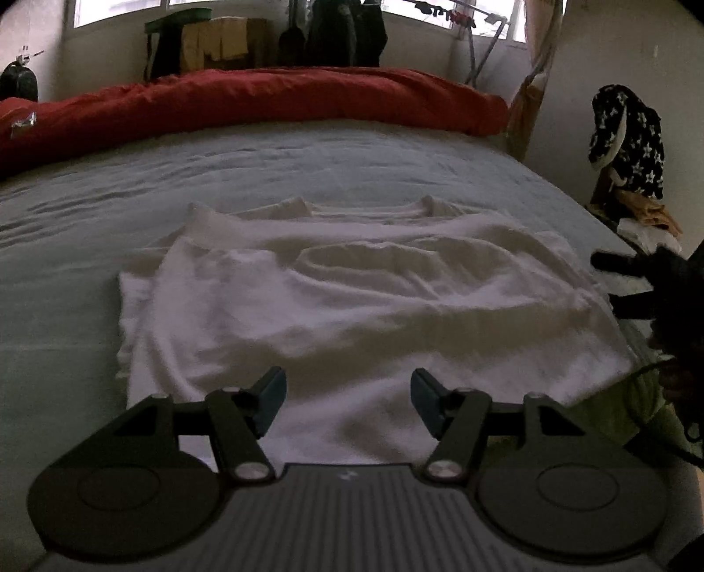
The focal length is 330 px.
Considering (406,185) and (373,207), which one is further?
(406,185)

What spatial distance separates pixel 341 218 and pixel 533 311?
20.1cm

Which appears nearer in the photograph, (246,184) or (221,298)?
(221,298)

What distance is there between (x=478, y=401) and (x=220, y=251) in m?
0.21

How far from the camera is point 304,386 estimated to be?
0.18 metres

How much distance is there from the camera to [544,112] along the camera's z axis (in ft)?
4.35

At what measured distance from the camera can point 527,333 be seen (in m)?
0.22

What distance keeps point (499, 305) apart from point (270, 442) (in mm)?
180

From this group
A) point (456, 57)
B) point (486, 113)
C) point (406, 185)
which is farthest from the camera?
point (456, 57)

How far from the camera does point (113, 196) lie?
346 millimetres

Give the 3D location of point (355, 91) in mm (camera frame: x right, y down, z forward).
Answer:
(12, -477, 656)

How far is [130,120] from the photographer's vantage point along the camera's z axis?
0.50m

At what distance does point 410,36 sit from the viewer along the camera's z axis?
1711 mm

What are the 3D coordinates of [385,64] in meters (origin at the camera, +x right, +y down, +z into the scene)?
(0.243, -1.598, 1.840)

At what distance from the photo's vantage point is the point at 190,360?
0.545 feet

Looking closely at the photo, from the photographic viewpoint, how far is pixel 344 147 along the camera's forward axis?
0.54 meters

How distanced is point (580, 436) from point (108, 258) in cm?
35.6

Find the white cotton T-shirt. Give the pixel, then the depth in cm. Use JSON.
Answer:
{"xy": [335, 299], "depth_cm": 22.6}

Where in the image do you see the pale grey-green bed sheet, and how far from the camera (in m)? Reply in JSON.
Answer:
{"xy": [88, 264], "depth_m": 0.239}
